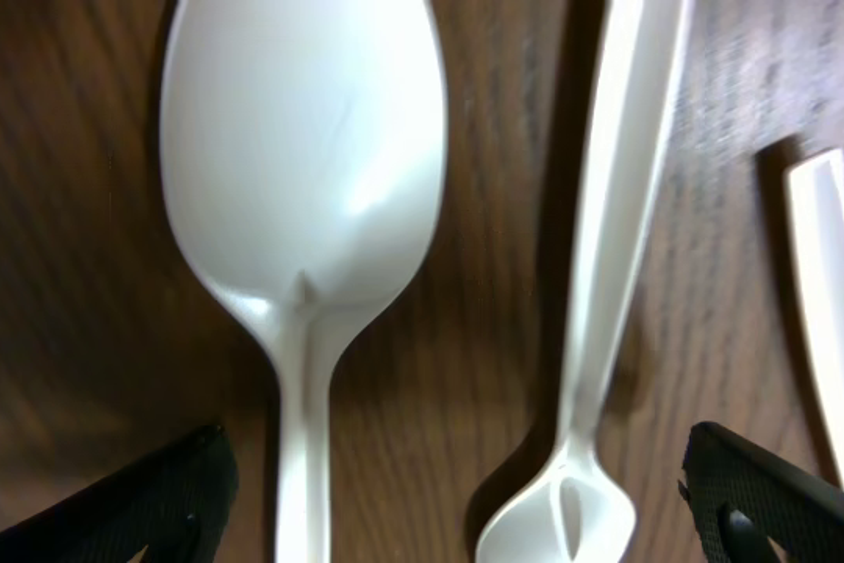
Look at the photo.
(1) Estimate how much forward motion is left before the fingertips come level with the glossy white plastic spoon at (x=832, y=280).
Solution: 1.3 centimetres
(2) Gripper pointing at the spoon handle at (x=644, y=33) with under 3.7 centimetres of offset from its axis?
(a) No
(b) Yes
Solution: a
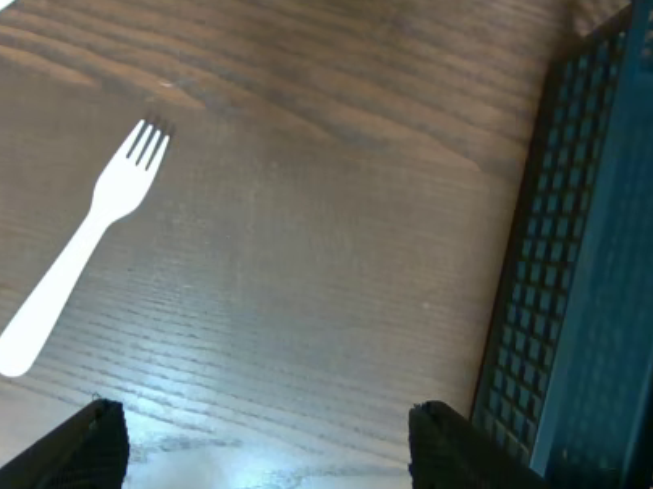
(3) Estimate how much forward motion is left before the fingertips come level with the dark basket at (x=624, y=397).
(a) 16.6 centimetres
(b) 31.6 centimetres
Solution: a
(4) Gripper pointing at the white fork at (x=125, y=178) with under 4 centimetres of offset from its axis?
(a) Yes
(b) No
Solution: b
